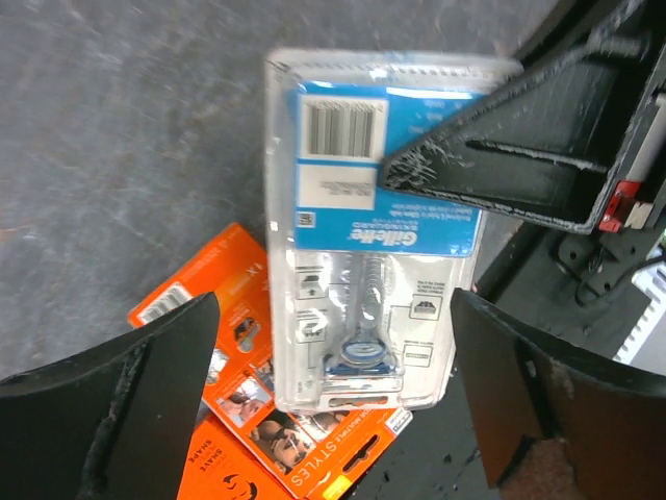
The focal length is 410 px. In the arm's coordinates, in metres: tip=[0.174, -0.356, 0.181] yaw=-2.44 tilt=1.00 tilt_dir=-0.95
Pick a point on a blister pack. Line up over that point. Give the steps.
Blister pack: at (368, 260)
Where the gripper would land: (322, 302)
Error right in the picture ≈ 0.020 m
Error up in the picture ≈ 0.019 m
Picture right, in the arm's axes = (cos(yaw), sin(yaw)) = (cos(-2.44), sin(-2.44)) = (-0.764, -0.645)
Picture up, in the arm's axes = (-sin(yaw), cos(yaw)) = (0.645, -0.764)
Move = error right × picture right + error up × picture up = 0.020 × (-0.764, -0.645) + 0.019 × (0.645, -0.764) = (-0.003, -0.027) m
Target = tip + move = (0.174, -0.356) + (-0.003, -0.027) = (0.171, -0.383) m
Distance to move = √((-0.003)² + (-0.027)²) = 0.027 m
Lined up to begin with (within 0.02 m)? 0.027 ≥ 0.02, so no
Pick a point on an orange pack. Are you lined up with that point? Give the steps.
Orange pack: at (315, 452)
Where the gripper would land: (322, 302)
Error right in the picture ≈ 0.004 m
Error up in the picture ≈ -0.105 m
Picture right, in the arm's axes = (cos(yaw), sin(yaw)) = (cos(-2.44), sin(-2.44)) = (-0.764, -0.645)
Picture up, in the arm's axes = (-sin(yaw), cos(yaw)) = (0.645, -0.764)
Move = error right × picture right + error up × picture up = 0.004 × (-0.764, -0.645) + (-0.105) × (0.645, -0.764) = (-0.071, 0.078) m
Target = tip + move = (0.174, -0.356) + (-0.071, 0.078) = (0.103, -0.278) m
Distance to move = √((-0.071)² + 0.078²) = 0.105 m
Lined up (within 0.02 m)? 0.105 ≥ 0.02, so no
